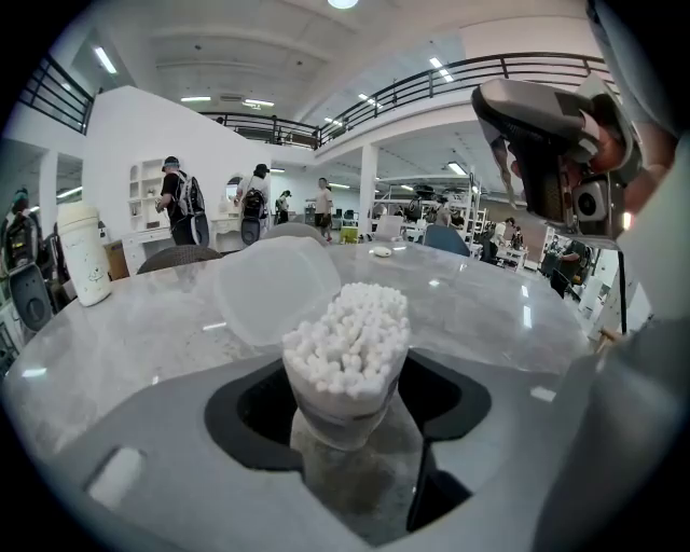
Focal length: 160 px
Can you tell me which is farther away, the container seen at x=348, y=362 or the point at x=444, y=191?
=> The more distant is the point at x=444, y=191.
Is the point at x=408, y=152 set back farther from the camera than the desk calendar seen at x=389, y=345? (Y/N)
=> I don't see a desk calendar.
